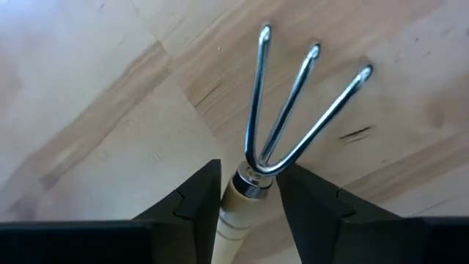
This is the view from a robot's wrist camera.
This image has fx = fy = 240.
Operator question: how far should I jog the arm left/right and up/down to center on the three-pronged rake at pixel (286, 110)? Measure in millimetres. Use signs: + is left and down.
-10, -30
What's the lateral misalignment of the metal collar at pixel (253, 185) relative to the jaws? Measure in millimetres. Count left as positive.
+3
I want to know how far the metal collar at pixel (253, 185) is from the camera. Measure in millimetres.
91
